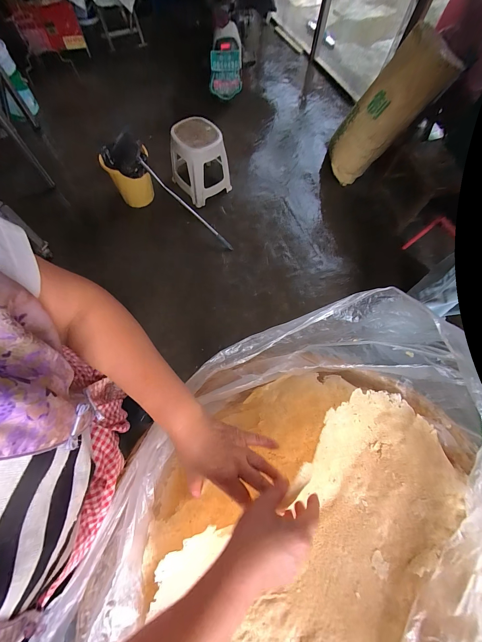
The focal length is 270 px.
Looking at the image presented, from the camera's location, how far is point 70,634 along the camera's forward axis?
351 mm

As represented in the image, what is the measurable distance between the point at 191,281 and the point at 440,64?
1.439 meters

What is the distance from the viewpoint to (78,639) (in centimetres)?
34.8

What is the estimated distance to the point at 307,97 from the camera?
1880mm

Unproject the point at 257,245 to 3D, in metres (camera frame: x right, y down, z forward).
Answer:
(0.093, -0.437, 1.539)

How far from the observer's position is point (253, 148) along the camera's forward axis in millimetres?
1784

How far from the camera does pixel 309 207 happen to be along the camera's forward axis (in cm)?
163.9

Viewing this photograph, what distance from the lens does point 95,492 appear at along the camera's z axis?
12.90 inches

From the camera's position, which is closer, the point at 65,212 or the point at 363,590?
the point at 363,590

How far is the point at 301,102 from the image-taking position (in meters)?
1.906

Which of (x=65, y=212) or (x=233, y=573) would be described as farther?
(x=65, y=212)

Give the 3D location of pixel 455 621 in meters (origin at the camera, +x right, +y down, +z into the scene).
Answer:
(0.302, 0.422, 0.372)

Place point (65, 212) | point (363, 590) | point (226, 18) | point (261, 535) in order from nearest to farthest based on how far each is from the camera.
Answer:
point (261, 535), point (363, 590), point (226, 18), point (65, 212)

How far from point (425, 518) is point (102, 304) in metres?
0.602

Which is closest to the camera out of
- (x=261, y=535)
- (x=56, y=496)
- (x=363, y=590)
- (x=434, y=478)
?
(x=56, y=496)

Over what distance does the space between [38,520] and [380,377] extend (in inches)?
20.36

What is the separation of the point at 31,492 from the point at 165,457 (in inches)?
8.65

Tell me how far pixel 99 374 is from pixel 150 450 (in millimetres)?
137

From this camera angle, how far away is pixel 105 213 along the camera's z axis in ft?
6.114

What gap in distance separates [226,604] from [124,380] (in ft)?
0.773

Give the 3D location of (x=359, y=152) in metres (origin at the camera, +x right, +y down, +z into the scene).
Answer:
(0.662, -0.942, 1.482)

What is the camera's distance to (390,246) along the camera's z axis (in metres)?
1.640

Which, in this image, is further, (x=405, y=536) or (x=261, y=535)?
(x=405, y=536)
